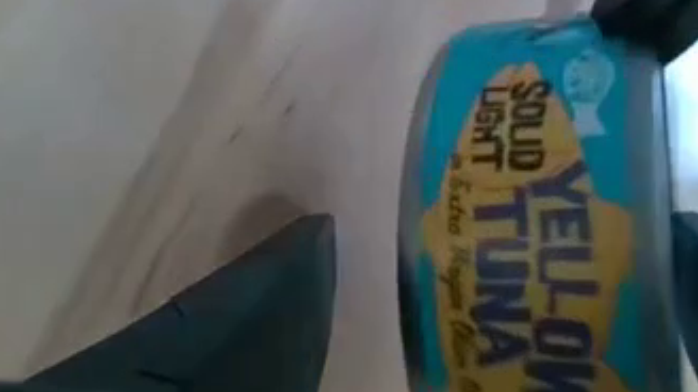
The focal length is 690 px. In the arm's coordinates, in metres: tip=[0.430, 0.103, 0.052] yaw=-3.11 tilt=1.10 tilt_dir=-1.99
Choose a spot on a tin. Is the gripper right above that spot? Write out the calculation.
Tin: at (550, 295)
Going straight down, the gripper lands at: (512, 238)
Offset right in the picture ~ -0.008 m, ignoring height (the point only appears right of the landing spot because of the viewpoint)
Offset up in the picture ~ -0.015 m
Picture right, in the arm's axes = (cos(yaw), sin(yaw)) = (cos(-3.11), sin(-3.11)) = (-1.000, -0.032)
Picture up, in the arm's axes = (-sin(yaw), cos(yaw)) = (0.032, -1.000)
Move = offset right * picture right + offset up * picture up = -0.008 * (-1.000, -0.032) + (-0.015) * (0.032, -1.000) = (0.008, 0.015) m
Target = tip + move = (0.430, 0.103) + (0.008, 0.015) = (0.438, 0.118) m
Distance to move = sqrt(0.008**2 + 0.015**2) = 0.017 m
Lined up (within 0.02 m)? 0.017 < 0.02, so yes
